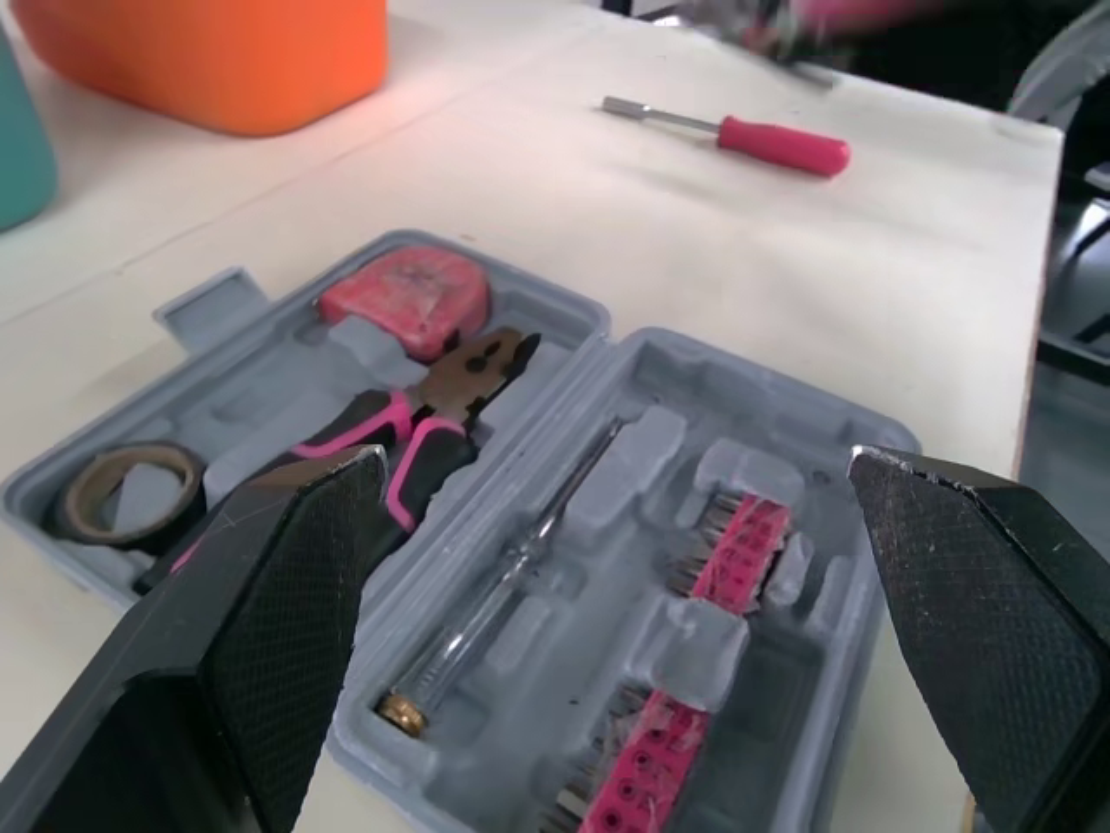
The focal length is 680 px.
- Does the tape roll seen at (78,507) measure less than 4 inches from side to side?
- yes
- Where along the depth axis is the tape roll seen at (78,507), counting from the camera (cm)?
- 21.2 centimeters
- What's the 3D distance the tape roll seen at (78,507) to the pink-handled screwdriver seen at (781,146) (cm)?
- 43.6 centimeters
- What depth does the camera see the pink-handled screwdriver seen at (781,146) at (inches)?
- 17.8 inches
